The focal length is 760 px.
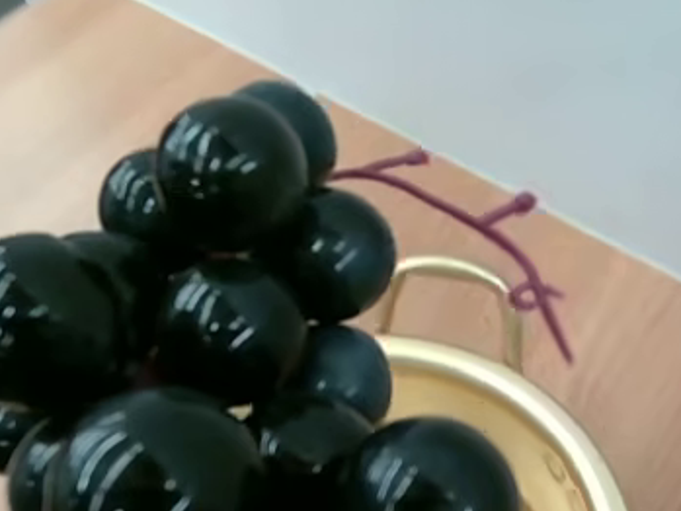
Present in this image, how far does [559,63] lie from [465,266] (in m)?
0.11

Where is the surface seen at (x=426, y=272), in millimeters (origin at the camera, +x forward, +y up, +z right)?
(267, -6, 31)

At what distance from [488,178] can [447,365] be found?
0.17 m

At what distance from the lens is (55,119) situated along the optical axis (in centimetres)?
47.4

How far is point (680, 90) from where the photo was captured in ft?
0.92

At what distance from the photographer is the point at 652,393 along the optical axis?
1.039 ft

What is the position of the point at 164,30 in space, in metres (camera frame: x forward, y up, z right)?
(0.507, 0.141, -0.110)

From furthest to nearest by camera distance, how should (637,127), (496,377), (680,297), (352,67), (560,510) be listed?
(352,67) → (680,297) → (637,127) → (496,377) → (560,510)

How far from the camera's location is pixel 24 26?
52.9cm

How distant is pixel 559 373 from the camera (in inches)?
12.96

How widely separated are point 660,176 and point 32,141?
13.76 inches

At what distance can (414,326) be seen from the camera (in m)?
0.35

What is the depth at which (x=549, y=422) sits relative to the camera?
237 mm

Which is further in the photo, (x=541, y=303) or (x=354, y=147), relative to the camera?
(x=354, y=147)

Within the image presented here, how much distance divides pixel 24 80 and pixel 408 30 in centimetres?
26.4

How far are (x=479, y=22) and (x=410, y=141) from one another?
0.10 m

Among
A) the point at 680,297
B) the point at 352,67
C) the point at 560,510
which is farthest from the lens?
the point at 352,67

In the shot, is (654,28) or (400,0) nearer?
(654,28)

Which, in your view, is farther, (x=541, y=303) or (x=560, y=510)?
(x=541, y=303)

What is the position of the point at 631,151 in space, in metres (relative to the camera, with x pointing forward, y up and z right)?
(0.317, 0.044, 0.123)

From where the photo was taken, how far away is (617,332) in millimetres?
337

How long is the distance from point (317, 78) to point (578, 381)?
23.1 cm

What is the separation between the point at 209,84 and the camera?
47.2cm
